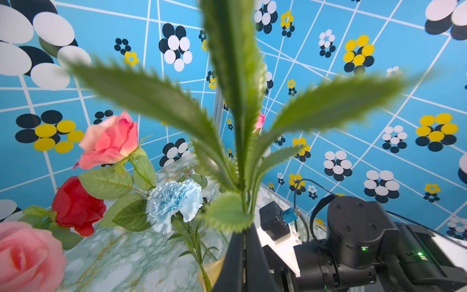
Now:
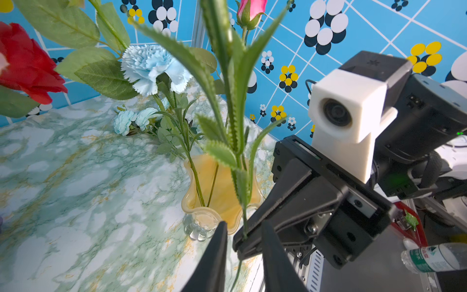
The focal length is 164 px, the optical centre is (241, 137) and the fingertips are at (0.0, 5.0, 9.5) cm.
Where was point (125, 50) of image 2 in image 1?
[150, 190]
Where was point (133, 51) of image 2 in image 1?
[156, 194]
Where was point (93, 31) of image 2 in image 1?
[129, 182]
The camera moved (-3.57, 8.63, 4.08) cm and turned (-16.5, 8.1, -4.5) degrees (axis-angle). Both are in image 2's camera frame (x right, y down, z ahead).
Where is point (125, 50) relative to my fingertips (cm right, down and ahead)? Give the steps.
In image 1: (150, 190)
Lens distortion: small, but non-square pixels can throw off triangulation
Estimated depth: about 19.5 cm
Right of the camera: about -13.9 cm
Down from the camera: about -9.7 cm
Offset = (right, down, depth) - fingertips = (-13.9, -9.7, 19.5) - (0.0, 5.0, 9.5) = (-13.9, -14.7, 10.0) cm
Between the fingers? no
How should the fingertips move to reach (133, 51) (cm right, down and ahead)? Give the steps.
In image 1: (156, 194)
Lens distortion: small, but non-square pixels can throw off triangulation
Estimated depth: about 17.7 cm
Right of the camera: about -11.8 cm
Down from the camera: about -8.7 cm
Offset = (right, down, depth) - fingertips = (-11.8, -8.7, 17.7) - (0.0, 5.0, 9.5) = (-11.8, -13.7, 8.2) cm
Between the fingers? no
